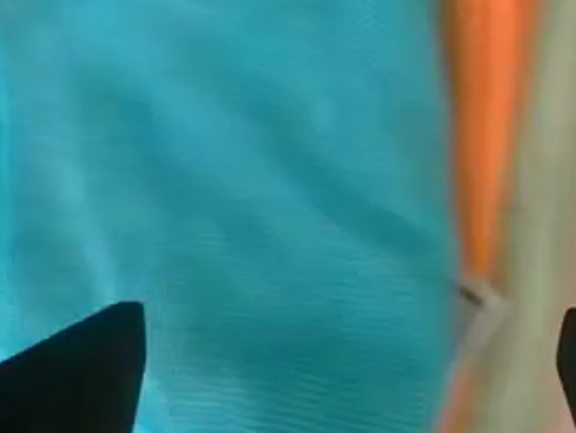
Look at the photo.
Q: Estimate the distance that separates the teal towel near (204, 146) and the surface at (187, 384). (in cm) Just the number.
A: 5.7
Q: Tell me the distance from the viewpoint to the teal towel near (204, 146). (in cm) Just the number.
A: 17.1
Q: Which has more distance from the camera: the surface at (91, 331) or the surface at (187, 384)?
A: surface at (187, 384)
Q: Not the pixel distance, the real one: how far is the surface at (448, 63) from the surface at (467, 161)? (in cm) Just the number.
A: 2.0
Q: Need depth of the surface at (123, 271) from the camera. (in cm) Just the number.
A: 18.1
